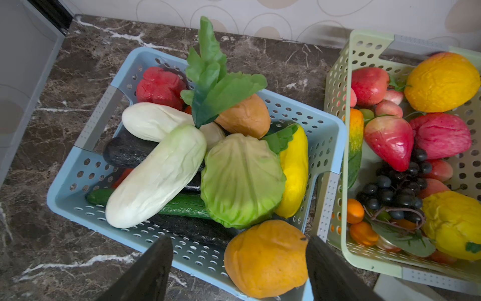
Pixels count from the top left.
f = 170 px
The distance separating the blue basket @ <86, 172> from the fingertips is 21.7 cm.
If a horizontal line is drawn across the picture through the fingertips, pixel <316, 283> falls below it.
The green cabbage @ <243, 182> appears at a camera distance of 15.9 cm.
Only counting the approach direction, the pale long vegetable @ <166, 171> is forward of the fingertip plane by 7.9 cm.
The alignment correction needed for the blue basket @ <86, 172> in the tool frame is 18.3 cm to the left and 2.6 cm down.
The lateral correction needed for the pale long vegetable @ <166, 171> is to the left.
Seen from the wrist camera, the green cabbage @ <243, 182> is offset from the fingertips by 0.6 cm to the right.
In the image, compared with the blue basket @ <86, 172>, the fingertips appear lower.
